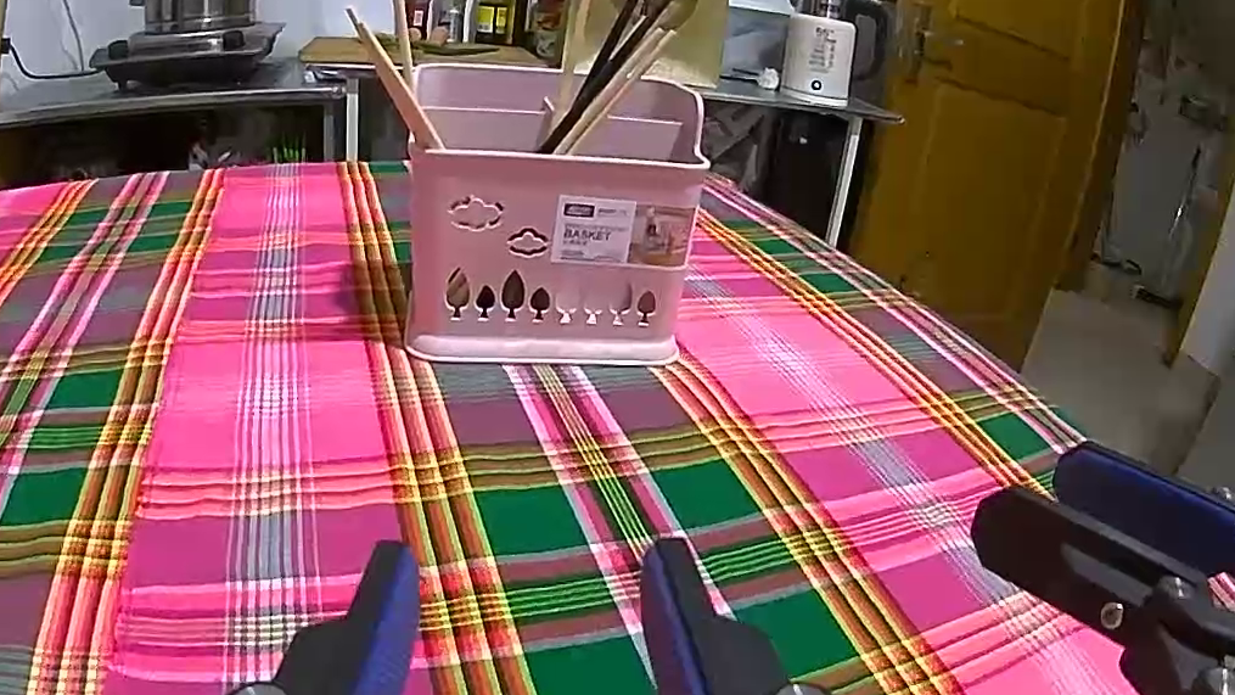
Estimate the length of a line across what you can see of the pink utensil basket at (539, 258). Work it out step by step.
Actual span ≈ 13.9 cm
Opposite edges: (413, 211), (696, 217)
Apparent span = √((696 − 413)² + (217 − 211)²) = 283 px
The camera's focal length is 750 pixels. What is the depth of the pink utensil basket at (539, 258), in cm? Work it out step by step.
Distance = focal length × actual span ÷ apparent span = 750 × 13.9 ÷ 283 = 36.8 cm
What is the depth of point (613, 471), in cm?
31.4
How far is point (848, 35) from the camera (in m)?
1.283
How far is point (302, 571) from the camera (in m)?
0.249
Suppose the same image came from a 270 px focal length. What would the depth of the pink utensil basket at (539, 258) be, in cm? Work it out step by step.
Distance = focal length × actual span ÷ apparent span = 270 × 13.9 ÷ 283 = 13.3 cm
